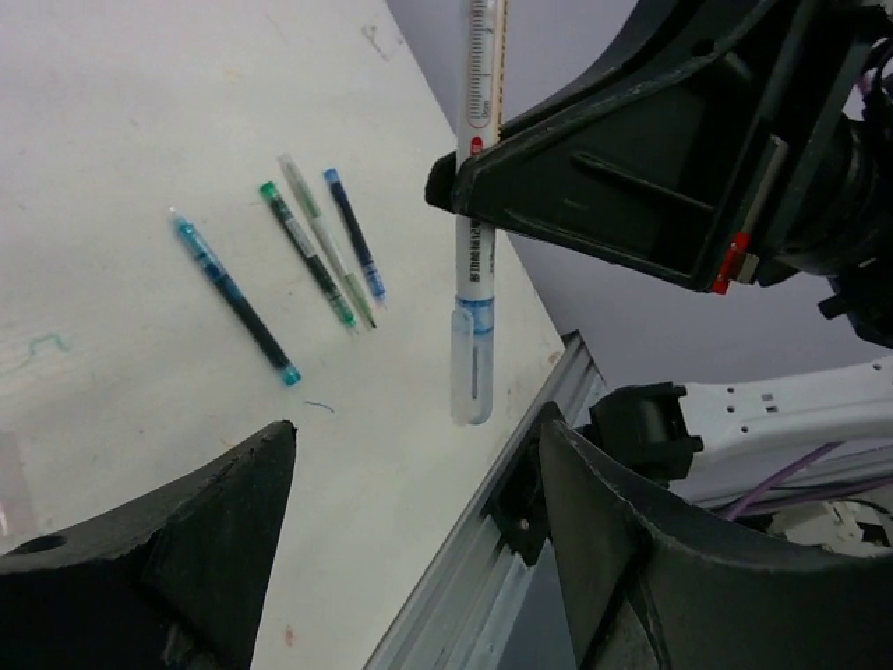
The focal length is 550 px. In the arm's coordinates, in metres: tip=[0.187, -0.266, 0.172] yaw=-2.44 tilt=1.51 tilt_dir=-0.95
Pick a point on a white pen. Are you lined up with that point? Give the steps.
White pen: at (476, 376)
Going straight down, the gripper lands at: (140, 542)
Offset right in the image: about 0.014 m
Offset up in the image: about 0.021 m
Image right, in the arm's axes = (cos(yaw), sin(yaw)) = (cos(-2.44), sin(-2.44)) = (-0.764, -0.645)
Image up, in the arm's axes = (-sin(yaw), cos(yaw)) = (0.645, -0.764)
Move = offset right * image right + offset up * image up = 0.014 * (-0.764, -0.645) + 0.021 * (0.645, -0.764) = (0.003, -0.025) m
New position = tip + move = (0.187, -0.266) + (0.003, -0.025) = (0.190, -0.291) m
Distance to move = sqrt(0.003^2 + (-0.025)^2) = 0.025 m
Lined up (within 0.02 m)? 0.025 >= 0.02, so no
